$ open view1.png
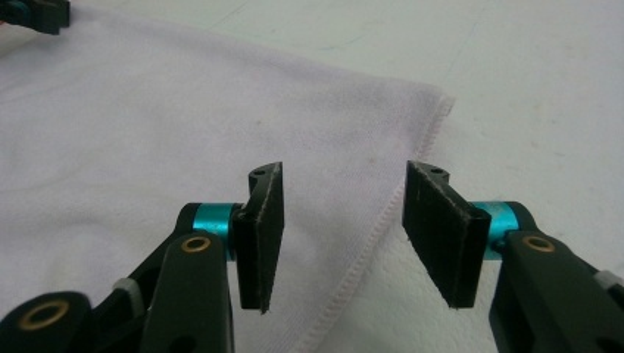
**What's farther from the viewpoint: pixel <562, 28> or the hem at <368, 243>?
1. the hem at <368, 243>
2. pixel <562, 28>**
2.

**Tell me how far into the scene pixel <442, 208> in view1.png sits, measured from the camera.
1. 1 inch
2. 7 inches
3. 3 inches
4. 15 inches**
3.

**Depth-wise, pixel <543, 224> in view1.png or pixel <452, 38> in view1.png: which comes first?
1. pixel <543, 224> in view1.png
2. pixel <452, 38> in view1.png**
1.

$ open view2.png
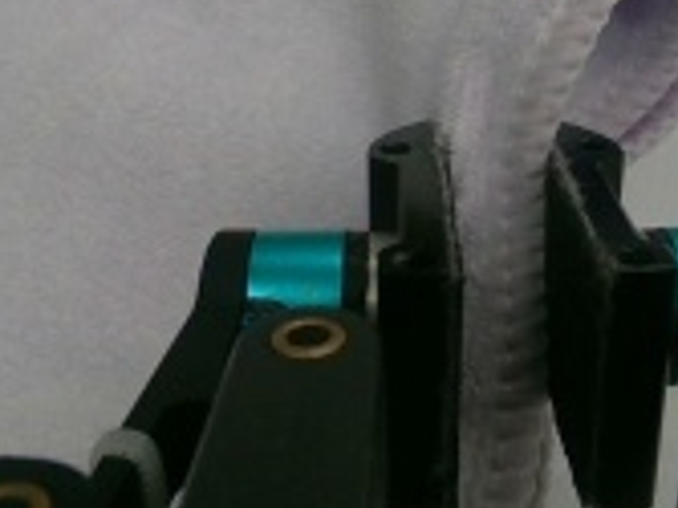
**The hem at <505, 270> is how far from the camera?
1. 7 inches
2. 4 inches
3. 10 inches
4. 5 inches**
2.

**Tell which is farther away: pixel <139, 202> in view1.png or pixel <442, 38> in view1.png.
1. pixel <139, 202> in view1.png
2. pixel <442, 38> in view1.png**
2.

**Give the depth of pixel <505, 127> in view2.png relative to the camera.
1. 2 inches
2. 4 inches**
2.

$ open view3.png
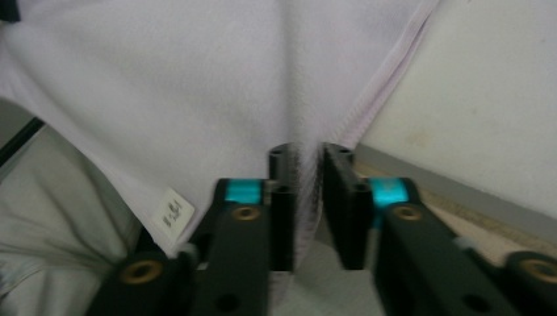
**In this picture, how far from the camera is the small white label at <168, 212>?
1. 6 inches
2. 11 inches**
1.

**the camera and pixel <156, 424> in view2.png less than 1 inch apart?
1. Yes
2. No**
2.

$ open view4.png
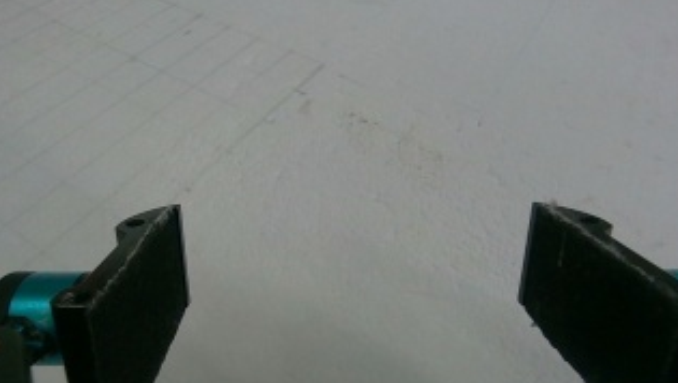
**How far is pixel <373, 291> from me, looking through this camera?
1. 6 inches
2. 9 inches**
1.

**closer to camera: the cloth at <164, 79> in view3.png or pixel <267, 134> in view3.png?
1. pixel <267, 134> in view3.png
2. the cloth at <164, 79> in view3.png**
1.

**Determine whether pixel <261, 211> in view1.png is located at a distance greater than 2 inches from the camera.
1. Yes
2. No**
1.

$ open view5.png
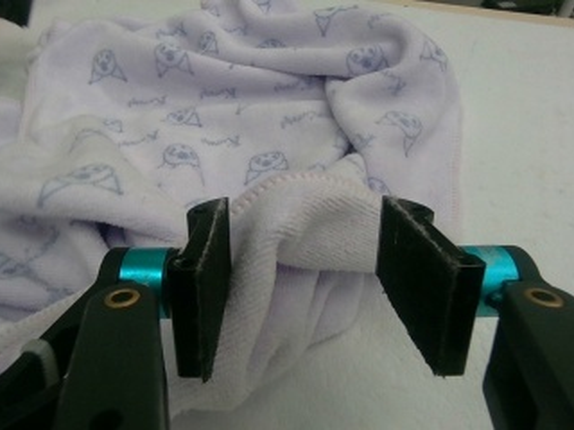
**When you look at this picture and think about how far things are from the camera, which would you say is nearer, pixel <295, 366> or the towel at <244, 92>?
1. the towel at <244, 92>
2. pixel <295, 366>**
2.

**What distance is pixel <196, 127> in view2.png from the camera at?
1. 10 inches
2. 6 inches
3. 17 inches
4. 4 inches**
2.

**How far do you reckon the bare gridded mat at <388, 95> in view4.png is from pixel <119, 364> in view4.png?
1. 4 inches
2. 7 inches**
2.

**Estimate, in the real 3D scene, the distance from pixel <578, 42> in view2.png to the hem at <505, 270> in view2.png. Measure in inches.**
1 inch.

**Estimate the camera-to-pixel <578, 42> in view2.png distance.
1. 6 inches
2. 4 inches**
2.

